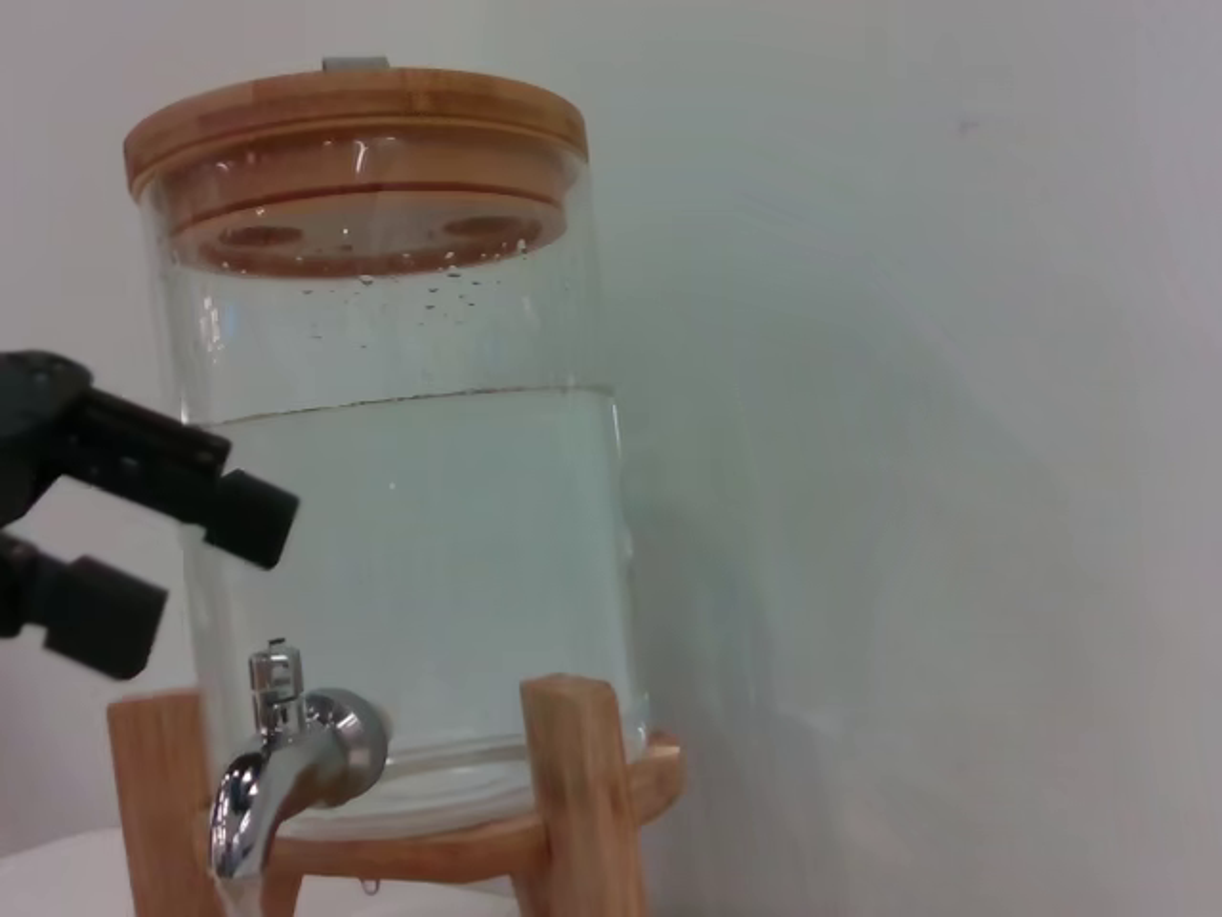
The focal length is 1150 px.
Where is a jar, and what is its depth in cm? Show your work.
Location: (371, 243)
Endpoints: (345, 71), (449, 828)
Size in pixels = √((449 − 345)² + (828 − 71)²) = 764 px
Actual size ≈ 22.2 cm
Distance from the camera = focal length × actual size ÷ size in pixels = 1150 × 22.2 ÷ 764 = 33.4 cm
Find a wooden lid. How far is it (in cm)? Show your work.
Location: (281, 106)
Endpoints: (125, 142), (570, 104)
Size in pixels = √((570 − 125)² + (142 − 104)²) = 447 px
Actual size ≈ 13.9 cm
Distance from the camera = focal length × actual size ÷ size in pixels = 1150 × 13.9 ÷ 447 = 35.8 cm
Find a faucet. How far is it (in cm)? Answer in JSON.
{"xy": [316, 753], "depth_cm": 32.1}
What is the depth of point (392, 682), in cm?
34.5
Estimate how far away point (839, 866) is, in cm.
47.2
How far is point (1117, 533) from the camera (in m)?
0.396
